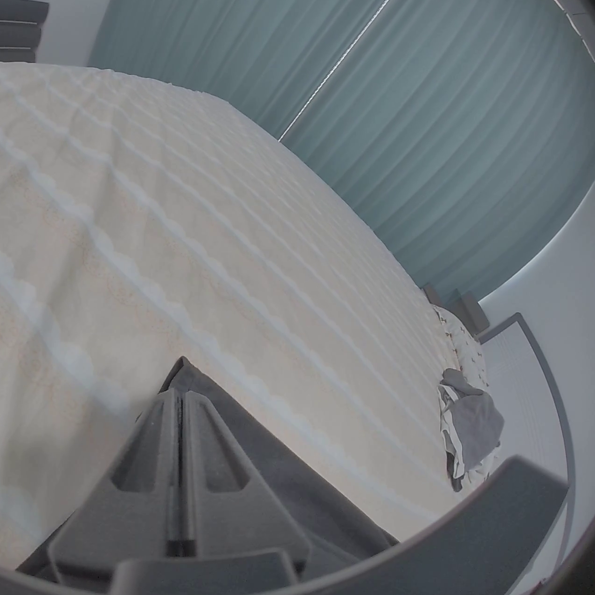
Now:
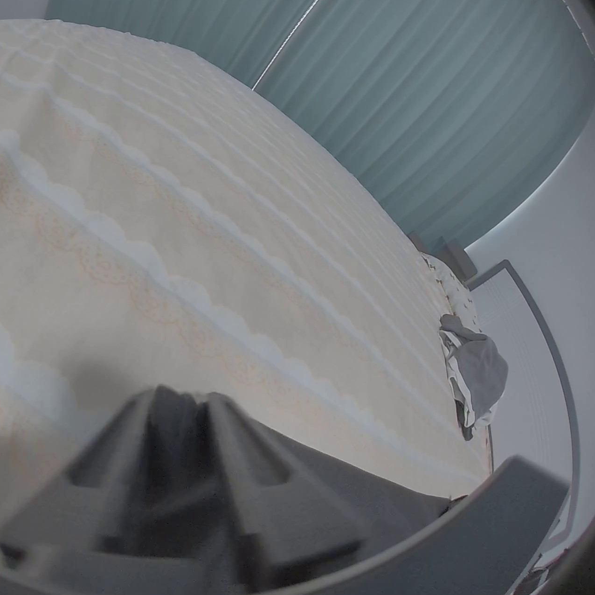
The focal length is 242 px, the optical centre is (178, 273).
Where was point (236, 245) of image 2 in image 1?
[244, 307]
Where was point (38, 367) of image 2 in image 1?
[108, 381]
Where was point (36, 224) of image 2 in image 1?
[107, 284]
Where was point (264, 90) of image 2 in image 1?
[290, 141]
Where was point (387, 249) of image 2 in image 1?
[392, 304]
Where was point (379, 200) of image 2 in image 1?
[396, 251]
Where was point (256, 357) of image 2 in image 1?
[248, 391]
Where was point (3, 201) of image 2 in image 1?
[84, 265]
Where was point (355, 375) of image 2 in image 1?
[331, 416]
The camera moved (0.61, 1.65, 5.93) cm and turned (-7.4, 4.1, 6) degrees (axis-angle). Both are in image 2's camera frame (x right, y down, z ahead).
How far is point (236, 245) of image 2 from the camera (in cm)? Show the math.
Same point in image 1: (244, 307)
Lens distortion: small
With the camera's turn undone = (244, 307) rotated by (7.4, -4.1, -6) degrees = (227, 269)
Parallax in y = 269 − 245 = 24 px
Pixels from centre = 269 − 273 = -4 px
Depth = (focal length × move down − pixels from centre × move ahead) ÷ parallax = (242 × 1.65 − (-4) × 5.93) ÷ 24 = (399.3 − (-23.72)) ÷ 24 = 423.02 ÷ 24 = 17.6 cm
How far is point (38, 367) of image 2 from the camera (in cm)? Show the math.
Same point in image 1: (108, 381)
Lens distortion: too large to triangulate
Estimated depth ≈ 7.8 cm
